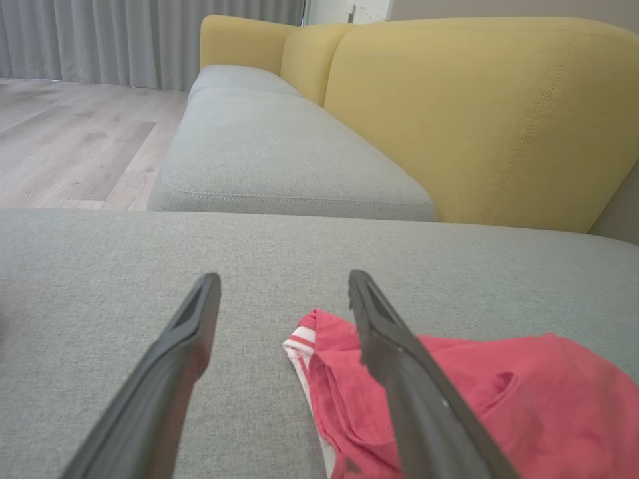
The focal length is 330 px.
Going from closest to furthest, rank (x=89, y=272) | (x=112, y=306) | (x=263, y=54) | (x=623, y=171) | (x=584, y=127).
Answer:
(x=112, y=306) → (x=89, y=272) → (x=584, y=127) → (x=623, y=171) → (x=263, y=54)

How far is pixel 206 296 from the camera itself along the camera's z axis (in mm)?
88

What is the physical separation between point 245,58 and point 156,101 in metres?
0.850

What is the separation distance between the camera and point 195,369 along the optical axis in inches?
3.00

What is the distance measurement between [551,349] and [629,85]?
23.34 inches

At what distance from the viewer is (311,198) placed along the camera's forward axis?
1.910ft

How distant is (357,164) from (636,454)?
59.6cm

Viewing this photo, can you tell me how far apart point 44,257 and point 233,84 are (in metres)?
1.480

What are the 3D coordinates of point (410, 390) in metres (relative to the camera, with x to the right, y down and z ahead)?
(0.019, 0.031, 0.068)

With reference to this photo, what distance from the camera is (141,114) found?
7.273ft

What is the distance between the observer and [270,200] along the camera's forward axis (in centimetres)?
55.8

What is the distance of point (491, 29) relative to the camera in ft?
2.232

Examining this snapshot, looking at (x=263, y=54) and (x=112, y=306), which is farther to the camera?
(x=263, y=54)

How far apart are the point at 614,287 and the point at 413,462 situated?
46.0 cm

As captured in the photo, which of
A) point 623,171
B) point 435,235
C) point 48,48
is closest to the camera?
point 435,235

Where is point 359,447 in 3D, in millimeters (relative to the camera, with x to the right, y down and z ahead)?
(19, 99, 151)

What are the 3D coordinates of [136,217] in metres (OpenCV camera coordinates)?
(-0.214, -0.027, 0.361)

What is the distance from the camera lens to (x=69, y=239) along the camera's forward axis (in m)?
0.291

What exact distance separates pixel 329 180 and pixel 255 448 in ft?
1.677

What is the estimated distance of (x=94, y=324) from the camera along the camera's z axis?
0.207 m

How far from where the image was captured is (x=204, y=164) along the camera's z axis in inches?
22.87

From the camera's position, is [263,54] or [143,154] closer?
[143,154]

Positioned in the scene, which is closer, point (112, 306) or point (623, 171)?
point (112, 306)
